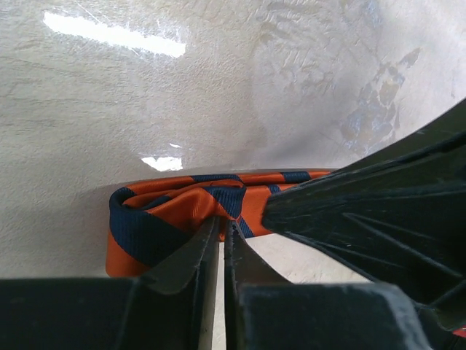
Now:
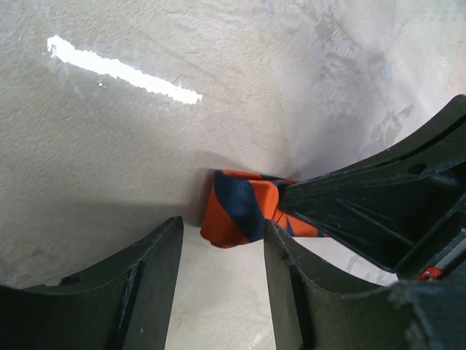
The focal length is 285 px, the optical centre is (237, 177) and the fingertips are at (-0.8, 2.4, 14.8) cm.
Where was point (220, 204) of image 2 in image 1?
[118, 245]
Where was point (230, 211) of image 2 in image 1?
[129, 250]
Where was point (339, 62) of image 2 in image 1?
[291, 13]
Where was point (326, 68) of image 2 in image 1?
[271, 26]
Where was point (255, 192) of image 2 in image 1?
[166, 219]
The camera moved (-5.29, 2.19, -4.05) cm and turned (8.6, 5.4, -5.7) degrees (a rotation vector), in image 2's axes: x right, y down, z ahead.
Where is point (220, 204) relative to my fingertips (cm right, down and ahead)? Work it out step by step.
Same point in image 1: (118, 245)
Lens distortion: small
With the camera's turn undone = (118, 245) rotated by (-8.6, -5.4, 5.7) degrees = (69, 282)
Parallax in x = 69 - 220 = -151 px
Pixels from centre = 69 - 237 = -168 px
Depth = (focal length · move right - pixels from centre · move ahead) / parallax = (285 · (-5.29) - (-168) · (-4.05)) / (-151) = (-1507.65 - 680.4) / (-151) = -2188.05 / (-151) = 14.5 cm
Right of the camera = (x - centre x) · depth / focal length = (220 - 237) · 14.5 / 285 = -0.9 cm
Down from the camera = (y - centre y) · depth / focal length = (204 - 177) · 14.5 / 285 = 1.4 cm
Offset = (right, down, depth) - fingertips = (-0.9, 1.4, 14.5) - (-0.8, 2.4, 14.8) = (-0.1, -1.0, -0.3) cm
If I closed now, would that point be between the fingertips? maybe
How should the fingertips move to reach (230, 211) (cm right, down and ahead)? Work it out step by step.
Same point in image 1: (129, 250)
Lens distortion: small
With the camera's turn undone = (129, 250) rotated by (-8.6, -5.4, 5.7) degrees = (81, 288)
Parallax in x = 81 - 230 = -149 px
Pixels from centre = 81 - 237 = -156 px
Depth = (focal length · move right - pixels from centre · move ahead) / parallax = (285 · (-5.29) - (-156) · (-4.05)) / (-149) = (-1507.65 - 631.8) / (-149) = -2139.45 / (-149) = 14.4 cm
Right of the camera = (x - centre x) · depth / focal length = (230 - 237) · 14.4 / 285 = -0.4 cm
Down from the camera = (y - centre y) · depth / focal length = (211 - 177) · 14.4 / 285 = 1.7 cm
Offset = (right, down, depth) - fingertips = (-0.4, 1.7, 14.4) - (-0.8, 2.4, 14.8) = (0.4, -0.7, -0.4) cm
If I closed now, would that point be between the fingertips? yes
